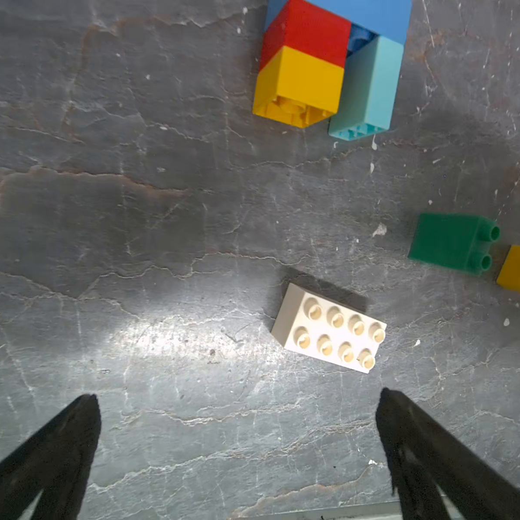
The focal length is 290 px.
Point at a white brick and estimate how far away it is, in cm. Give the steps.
Pixel: (330, 329)
Edges: (278, 312), (377, 350)
Apparent size = √((377 - 278)² + (350 - 312)²) = 106 px
Actual size ≈ 6.6 cm
Depth = focal length · actual size / apparent size = 290 · 6.6 / 106 = 18.1 cm
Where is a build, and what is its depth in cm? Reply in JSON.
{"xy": [328, 67], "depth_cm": 13.2}
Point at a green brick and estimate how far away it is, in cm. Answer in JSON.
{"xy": [452, 243], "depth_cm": 17.6}
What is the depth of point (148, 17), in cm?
13.5
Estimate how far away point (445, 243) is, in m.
0.180
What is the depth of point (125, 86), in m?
0.136
